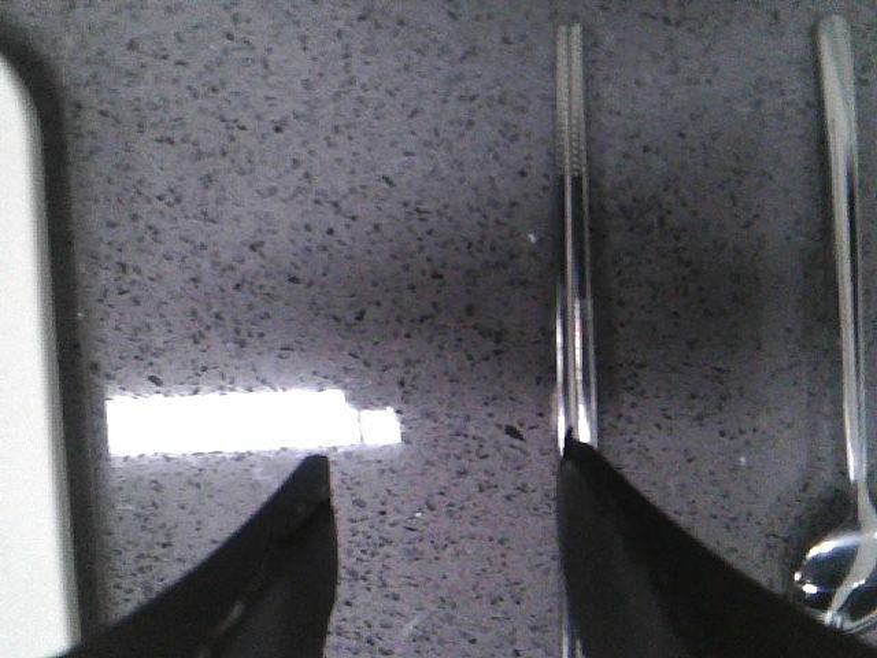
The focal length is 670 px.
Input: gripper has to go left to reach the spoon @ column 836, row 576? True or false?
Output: False
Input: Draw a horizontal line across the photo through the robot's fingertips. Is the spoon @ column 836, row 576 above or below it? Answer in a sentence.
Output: The spoon @ column 836, row 576 appears below the robot's fingertips in the photo.
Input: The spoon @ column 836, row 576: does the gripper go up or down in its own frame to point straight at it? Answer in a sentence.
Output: To aim directly at the spoon @ column 836, row 576, the end effector must shift, in its own frame, down.
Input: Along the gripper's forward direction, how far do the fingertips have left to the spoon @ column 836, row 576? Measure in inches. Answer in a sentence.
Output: The approach depth from the fingertips to the spoon @ column 836, row 576 is about 2.5 inches.
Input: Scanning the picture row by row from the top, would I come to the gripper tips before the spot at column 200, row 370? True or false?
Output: False.
